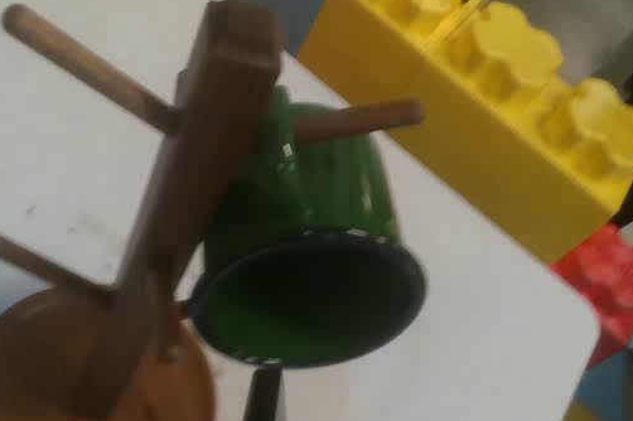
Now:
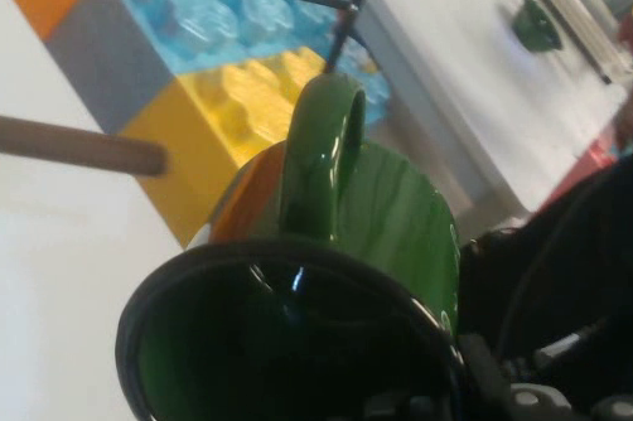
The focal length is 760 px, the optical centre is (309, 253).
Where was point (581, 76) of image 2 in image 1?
out of view
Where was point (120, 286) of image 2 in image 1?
hidden
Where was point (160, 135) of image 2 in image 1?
[334, 40]
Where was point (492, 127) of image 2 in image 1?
out of view
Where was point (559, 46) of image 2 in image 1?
out of view
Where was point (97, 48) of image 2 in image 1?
out of view
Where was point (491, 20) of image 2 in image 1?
out of view
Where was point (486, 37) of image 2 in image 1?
out of view
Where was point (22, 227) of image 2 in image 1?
hidden
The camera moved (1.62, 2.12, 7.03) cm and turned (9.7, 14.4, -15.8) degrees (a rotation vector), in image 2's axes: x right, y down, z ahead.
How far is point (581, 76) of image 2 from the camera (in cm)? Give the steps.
Same point in image 1: out of view, so can't triangulate
Estimated depth: about 206.5 cm
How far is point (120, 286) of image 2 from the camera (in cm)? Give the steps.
Same point in image 1: hidden, so can't triangulate
Estimated depth: about 56.4 cm
